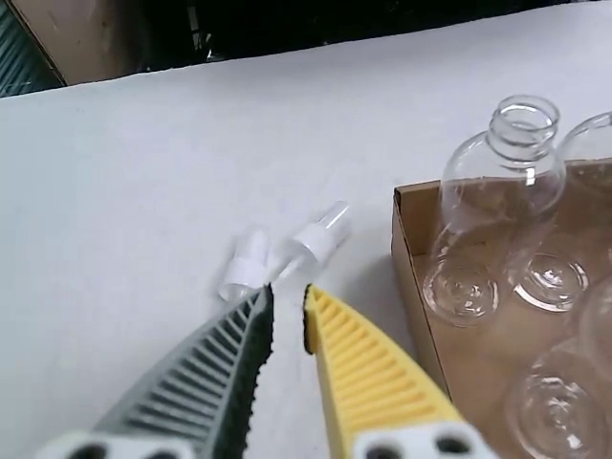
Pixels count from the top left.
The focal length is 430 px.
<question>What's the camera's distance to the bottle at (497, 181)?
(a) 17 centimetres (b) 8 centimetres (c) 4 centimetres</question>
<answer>a</answer>
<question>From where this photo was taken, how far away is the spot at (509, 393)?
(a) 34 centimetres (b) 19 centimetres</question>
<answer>b</answer>
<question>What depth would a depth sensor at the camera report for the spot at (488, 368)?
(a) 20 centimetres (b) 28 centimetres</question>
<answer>a</answer>
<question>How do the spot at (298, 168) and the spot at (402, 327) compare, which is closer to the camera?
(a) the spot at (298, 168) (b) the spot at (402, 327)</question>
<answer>b</answer>
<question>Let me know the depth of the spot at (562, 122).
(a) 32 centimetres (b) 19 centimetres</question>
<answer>a</answer>
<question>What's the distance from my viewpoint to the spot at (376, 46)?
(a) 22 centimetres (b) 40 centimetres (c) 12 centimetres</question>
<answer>b</answer>
